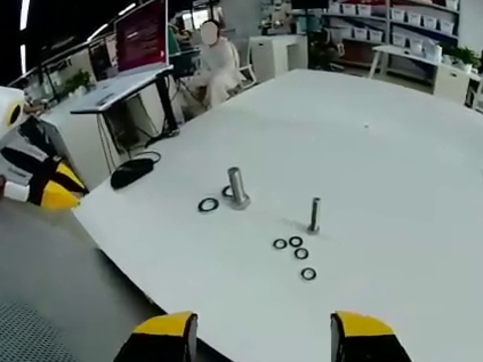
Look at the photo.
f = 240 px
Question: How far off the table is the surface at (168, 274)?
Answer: 0 mm

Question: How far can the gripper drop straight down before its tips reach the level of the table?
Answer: 136 mm

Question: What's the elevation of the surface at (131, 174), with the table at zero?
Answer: 16 mm

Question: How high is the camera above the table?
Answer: 265 mm

